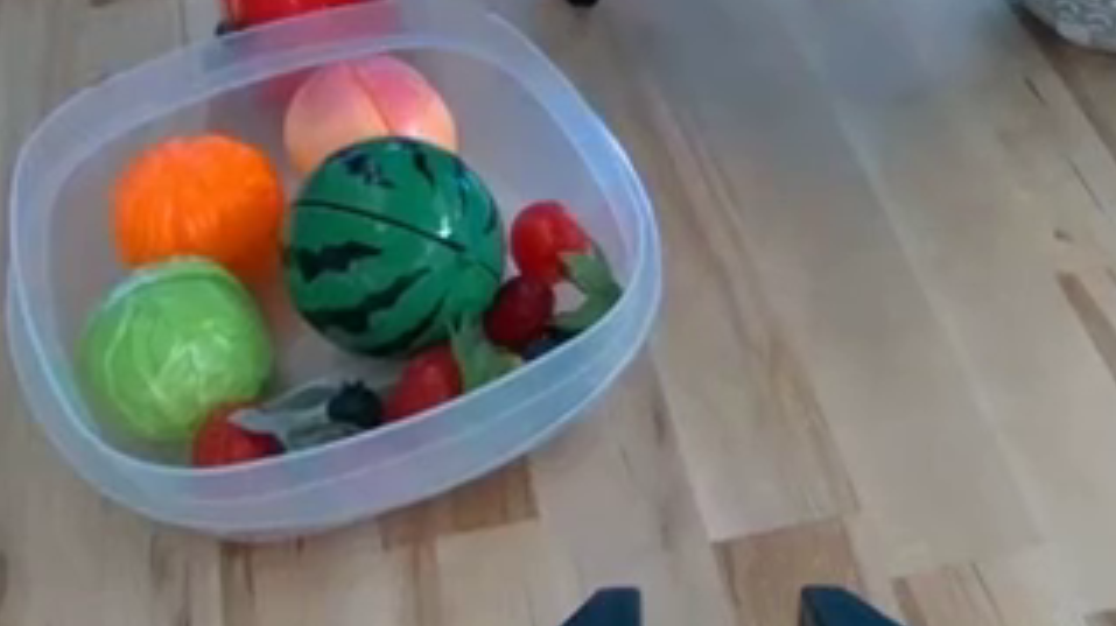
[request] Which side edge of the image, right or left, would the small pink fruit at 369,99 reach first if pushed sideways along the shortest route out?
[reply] Left.
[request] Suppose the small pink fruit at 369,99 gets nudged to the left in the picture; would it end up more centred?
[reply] No.
